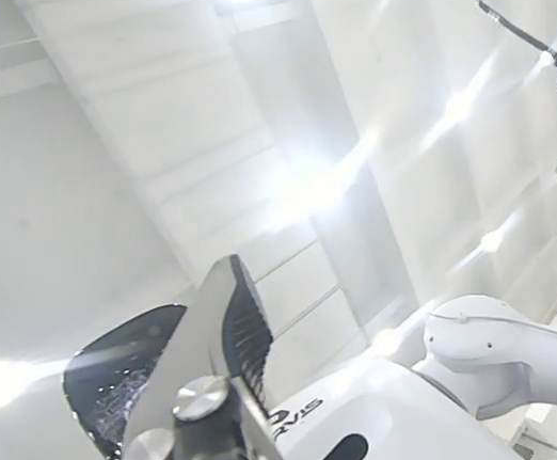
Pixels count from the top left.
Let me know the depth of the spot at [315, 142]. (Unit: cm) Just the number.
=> 562.6
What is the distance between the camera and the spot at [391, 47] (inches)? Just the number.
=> 208.2
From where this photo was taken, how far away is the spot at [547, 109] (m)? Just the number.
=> 5.963
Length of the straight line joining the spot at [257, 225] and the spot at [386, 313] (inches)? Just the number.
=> 72.9
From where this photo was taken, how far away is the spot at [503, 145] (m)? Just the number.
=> 5.849
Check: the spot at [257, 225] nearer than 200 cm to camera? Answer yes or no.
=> No
